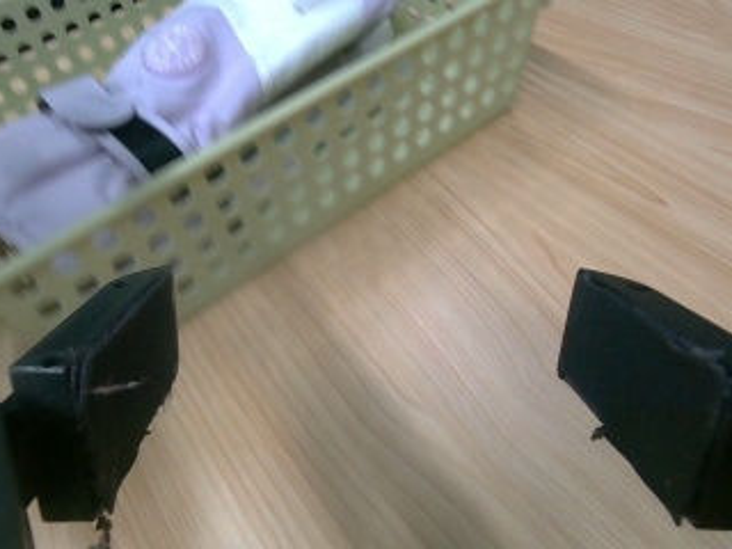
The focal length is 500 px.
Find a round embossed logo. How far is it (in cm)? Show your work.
Pixel: (177, 49)
Endpoints: (145, 49), (207, 49)
Size in pixels = 207 − 145 = 62 px
Actual size ≈ 2.6 cm
Distance = focal length × actual size / size in pixels = 500 × 2.6 / 62 = 21.0 cm
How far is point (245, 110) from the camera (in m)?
0.21
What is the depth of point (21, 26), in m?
0.28
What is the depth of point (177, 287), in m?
0.21
